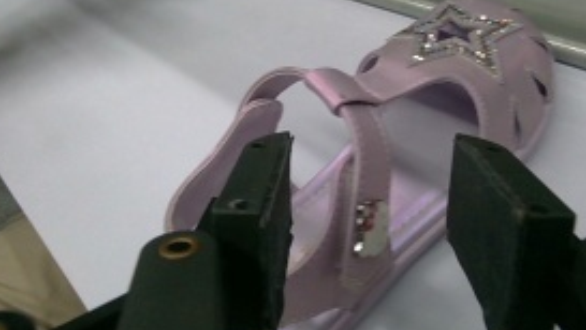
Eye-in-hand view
the sandal located at (376, 189) depth - 12.5 centimeters
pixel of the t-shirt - Not in frame
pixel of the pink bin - No pink bin visible
